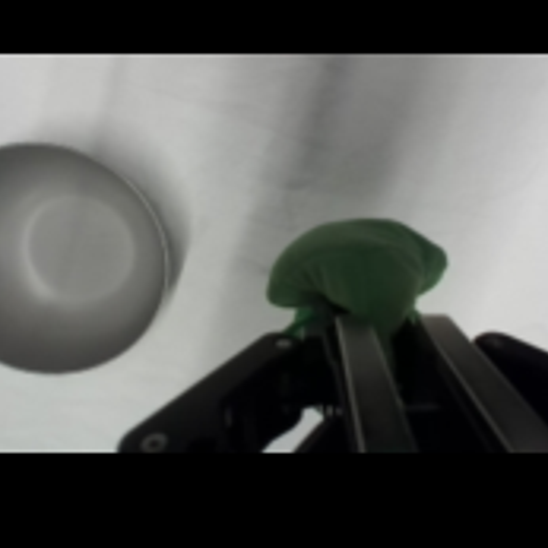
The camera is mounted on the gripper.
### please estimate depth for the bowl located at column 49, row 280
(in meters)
0.353 m

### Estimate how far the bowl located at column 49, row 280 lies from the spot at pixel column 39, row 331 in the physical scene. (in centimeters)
4.5 cm

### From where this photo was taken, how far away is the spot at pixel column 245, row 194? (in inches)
13.7 in

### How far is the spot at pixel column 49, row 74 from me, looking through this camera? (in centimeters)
31.5 cm

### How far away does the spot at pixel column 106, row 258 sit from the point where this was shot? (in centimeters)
35.3 cm

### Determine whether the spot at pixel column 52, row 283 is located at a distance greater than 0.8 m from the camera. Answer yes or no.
no

